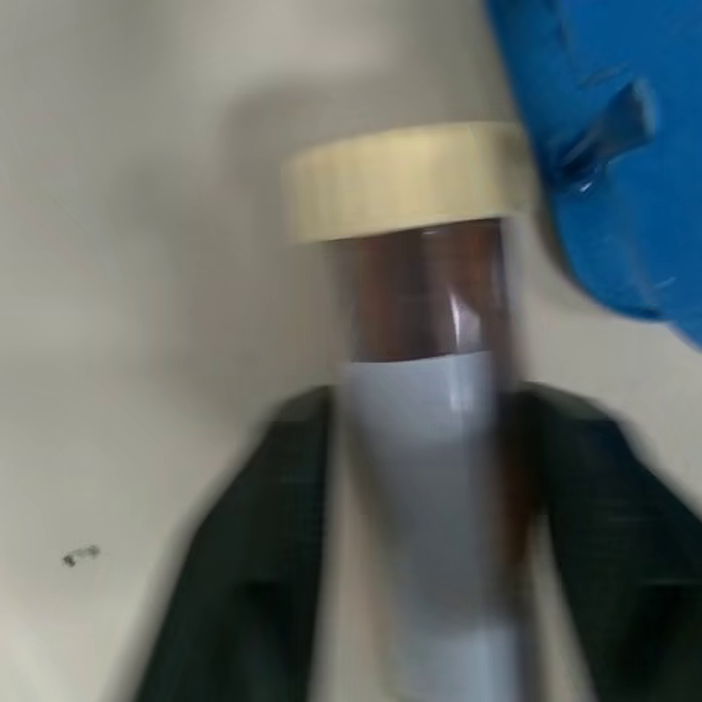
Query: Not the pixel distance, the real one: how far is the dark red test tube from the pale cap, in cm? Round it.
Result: 3 centimeters.
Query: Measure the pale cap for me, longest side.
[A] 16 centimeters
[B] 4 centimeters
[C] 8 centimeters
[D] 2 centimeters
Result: [B] 4 centimeters
